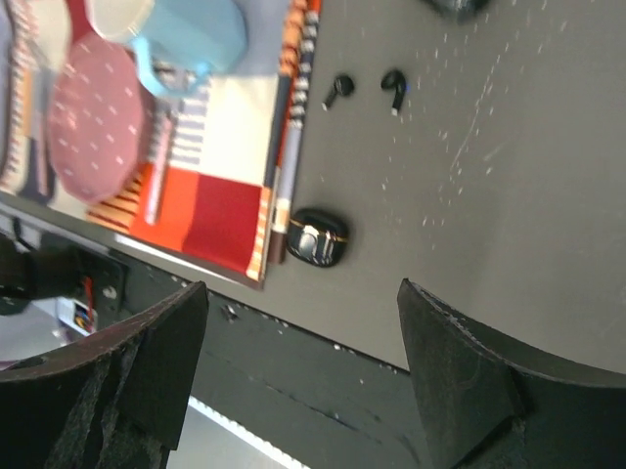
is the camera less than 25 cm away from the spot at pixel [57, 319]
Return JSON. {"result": false}
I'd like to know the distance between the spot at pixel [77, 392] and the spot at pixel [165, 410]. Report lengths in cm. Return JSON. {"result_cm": 4.5}
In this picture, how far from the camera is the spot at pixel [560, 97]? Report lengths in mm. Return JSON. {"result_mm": 238}
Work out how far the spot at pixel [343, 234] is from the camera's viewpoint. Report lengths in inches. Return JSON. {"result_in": 11.8}
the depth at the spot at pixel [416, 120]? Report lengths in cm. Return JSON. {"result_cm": 28.4}
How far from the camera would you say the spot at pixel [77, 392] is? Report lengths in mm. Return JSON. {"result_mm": 64}
